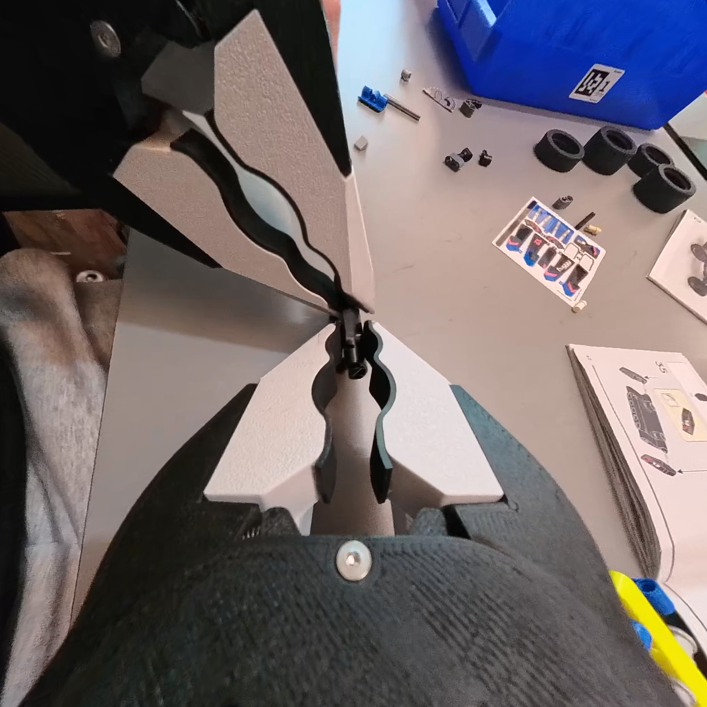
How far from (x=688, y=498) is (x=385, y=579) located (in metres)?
0.218

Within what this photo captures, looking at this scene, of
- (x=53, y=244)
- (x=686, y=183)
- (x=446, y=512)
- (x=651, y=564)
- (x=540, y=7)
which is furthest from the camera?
(x=53, y=244)

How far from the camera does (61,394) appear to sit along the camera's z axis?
0.563 ft

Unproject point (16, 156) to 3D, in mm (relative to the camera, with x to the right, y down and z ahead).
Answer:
(-233, -136, 205)

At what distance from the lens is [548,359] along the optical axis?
199mm

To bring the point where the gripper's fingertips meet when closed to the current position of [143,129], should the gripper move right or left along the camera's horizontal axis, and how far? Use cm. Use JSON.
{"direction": "left", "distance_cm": 6.5}

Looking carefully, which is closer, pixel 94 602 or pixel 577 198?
pixel 94 602

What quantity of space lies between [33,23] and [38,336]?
0.186m

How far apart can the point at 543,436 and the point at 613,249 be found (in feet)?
0.661

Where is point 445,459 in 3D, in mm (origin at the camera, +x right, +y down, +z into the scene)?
(22, 25, 71)

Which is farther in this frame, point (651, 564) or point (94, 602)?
point (651, 564)

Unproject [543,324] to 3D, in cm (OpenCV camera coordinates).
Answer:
(13.5, -2.0, 21.0)

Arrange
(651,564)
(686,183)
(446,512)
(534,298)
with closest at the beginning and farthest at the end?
(446,512) → (651,564) → (534,298) → (686,183)

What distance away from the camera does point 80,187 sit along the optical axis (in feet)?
0.313

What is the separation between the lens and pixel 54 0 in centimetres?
6.4

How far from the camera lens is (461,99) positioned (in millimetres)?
305

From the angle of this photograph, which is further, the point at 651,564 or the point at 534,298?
the point at 534,298

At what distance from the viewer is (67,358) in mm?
183

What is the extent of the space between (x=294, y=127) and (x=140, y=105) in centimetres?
4.5

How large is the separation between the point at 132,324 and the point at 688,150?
2.069 feet

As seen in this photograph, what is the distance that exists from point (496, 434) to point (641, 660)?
0.042 metres

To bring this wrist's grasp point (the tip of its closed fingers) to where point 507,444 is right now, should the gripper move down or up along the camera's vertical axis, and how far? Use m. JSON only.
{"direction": "down", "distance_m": 0.037}

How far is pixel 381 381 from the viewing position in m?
0.101

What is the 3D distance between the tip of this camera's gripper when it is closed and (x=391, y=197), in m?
0.132

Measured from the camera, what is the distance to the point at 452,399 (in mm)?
89

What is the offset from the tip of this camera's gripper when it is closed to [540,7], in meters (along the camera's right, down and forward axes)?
(0.156, -0.275, 0.096)

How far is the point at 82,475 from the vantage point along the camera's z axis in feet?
0.503
